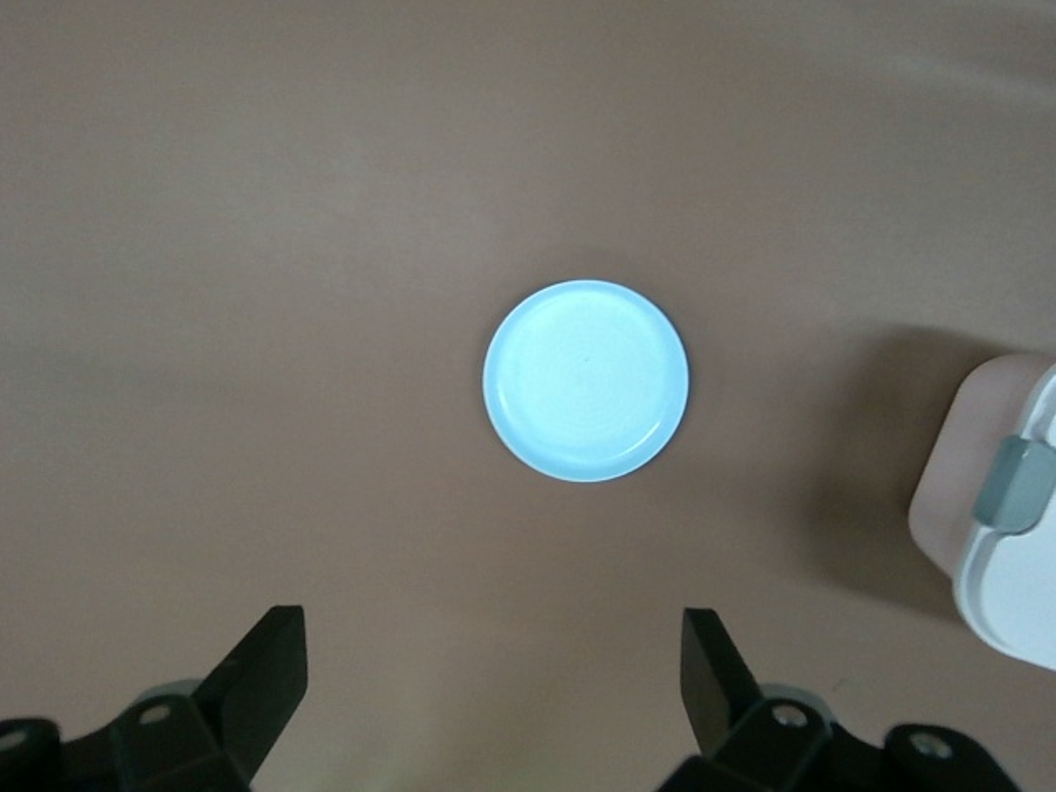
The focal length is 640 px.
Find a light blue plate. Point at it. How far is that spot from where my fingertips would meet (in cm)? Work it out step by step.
Where the fingertips would meet: at (493, 644), depth ≈ 16.4 cm
Light blue plate: at (584, 363), depth ≈ 59.7 cm
Ahead = object depth - fingertip depth = 59.7 - 16.4 = 43.3 cm
Right of the fingertips ≈ 5.8 cm
Down from the fingertips ≈ -9.9 cm
Straight-line distance = √(ahead² + right² + down²) = √(43.3² + 5.8² + (-9.9)²) = 44.8 cm
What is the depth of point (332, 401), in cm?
63.1
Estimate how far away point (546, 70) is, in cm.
56.1
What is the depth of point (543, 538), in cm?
63.4
